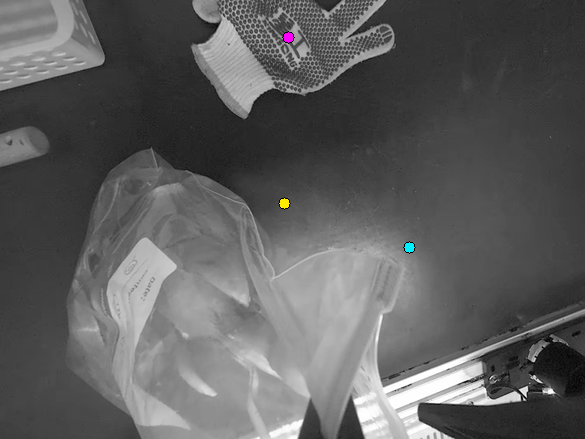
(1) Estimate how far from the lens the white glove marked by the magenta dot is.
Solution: Approximately 28.8cm.
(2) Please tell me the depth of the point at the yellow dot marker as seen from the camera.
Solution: I'd estimate 35.0cm.
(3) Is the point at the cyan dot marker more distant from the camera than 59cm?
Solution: No
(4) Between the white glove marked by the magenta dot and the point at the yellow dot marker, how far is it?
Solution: Somewhere around 15.7cm.
